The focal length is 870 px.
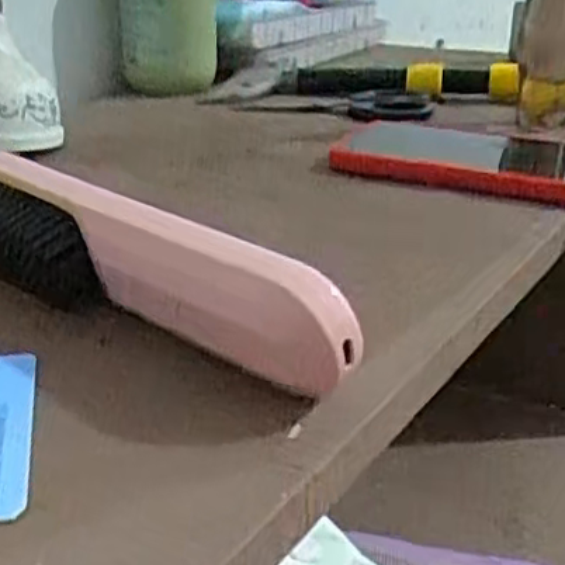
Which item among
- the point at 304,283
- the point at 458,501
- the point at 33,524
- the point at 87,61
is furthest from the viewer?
the point at 458,501

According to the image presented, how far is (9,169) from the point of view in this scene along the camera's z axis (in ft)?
1.09

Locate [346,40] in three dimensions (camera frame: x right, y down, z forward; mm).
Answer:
(60, -232, 857)

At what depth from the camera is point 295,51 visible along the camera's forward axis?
2.466 feet

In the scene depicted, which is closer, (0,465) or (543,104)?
(0,465)

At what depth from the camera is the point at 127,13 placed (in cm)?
65.2

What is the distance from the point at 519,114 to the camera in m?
0.64

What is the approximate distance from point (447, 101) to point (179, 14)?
0.21m

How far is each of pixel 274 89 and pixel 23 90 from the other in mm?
238

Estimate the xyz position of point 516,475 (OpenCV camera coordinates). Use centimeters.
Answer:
(21.8, 18.1, 82.8)

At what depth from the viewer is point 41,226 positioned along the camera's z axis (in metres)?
0.31

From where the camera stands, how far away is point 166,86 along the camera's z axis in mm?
686

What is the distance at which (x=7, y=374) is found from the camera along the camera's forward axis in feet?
0.88

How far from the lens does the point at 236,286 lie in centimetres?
25.0

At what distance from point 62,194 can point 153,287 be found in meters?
0.06

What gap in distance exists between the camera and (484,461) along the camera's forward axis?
831 mm

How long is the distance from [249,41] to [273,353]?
509mm

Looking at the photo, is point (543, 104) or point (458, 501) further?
point (458, 501)

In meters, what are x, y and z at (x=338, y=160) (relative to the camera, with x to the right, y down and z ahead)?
(0.030, -0.066, 0.483)

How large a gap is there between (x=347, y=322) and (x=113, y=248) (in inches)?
3.55

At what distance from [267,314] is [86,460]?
64mm

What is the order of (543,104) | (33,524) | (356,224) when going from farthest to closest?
(543,104) → (356,224) → (33,524)

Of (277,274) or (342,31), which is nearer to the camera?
(277,274)
